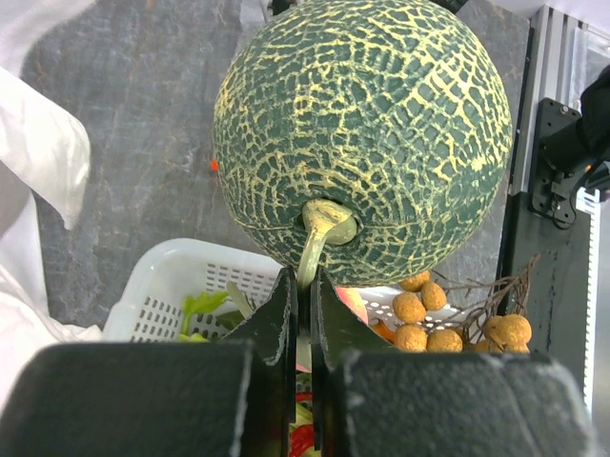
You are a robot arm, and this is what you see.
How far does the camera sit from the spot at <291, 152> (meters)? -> About 0.116 m from the camera.
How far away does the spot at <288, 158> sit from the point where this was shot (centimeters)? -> 11.7 cm from the camera.
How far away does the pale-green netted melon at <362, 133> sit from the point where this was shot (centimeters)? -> Roughly 10.9 cm.
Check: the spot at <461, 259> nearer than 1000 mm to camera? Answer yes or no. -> yes
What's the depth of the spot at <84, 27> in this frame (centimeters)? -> About 44.9 cm.
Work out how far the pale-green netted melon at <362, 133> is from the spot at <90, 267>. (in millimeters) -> ~361 mm
